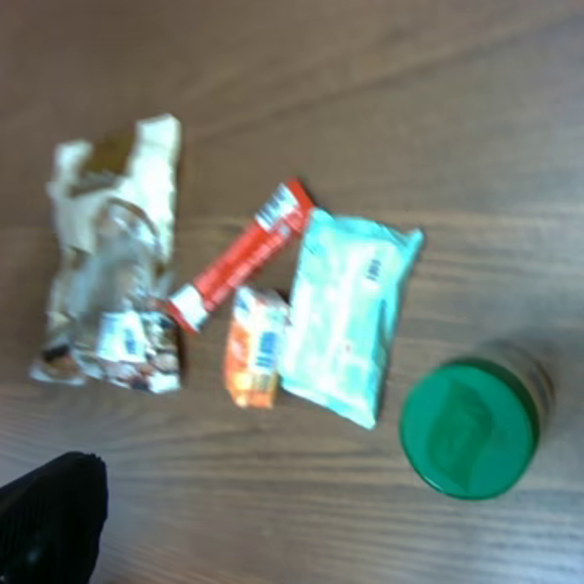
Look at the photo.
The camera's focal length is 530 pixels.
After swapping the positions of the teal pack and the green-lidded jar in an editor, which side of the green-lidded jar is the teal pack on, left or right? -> Right
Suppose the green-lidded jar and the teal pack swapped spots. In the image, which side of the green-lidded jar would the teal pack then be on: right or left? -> Right
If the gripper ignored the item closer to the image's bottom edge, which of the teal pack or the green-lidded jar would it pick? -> The teal pack
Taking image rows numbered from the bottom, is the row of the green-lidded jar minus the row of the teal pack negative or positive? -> Negative
